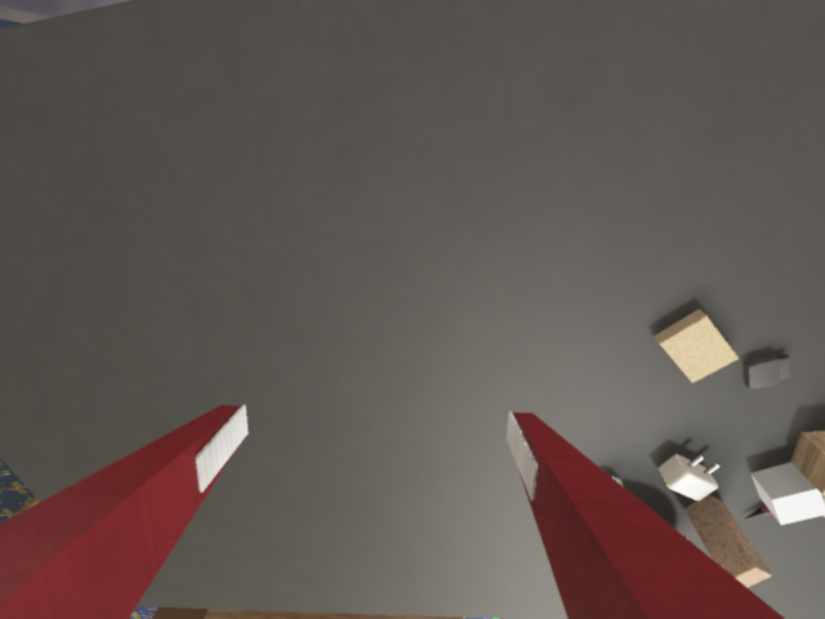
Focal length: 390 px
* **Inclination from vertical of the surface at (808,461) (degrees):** 0
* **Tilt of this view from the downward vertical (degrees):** 29
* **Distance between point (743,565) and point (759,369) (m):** 0.178
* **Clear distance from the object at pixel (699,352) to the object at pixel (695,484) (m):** 0.087
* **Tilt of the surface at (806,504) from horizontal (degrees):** 0
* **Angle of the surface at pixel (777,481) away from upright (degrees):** 0
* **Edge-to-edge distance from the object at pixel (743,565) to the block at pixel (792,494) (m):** 0.032
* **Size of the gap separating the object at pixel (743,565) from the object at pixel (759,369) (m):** 0.140
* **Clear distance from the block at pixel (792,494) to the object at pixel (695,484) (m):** 0.043
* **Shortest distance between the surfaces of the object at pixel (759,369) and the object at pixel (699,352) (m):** 0.016
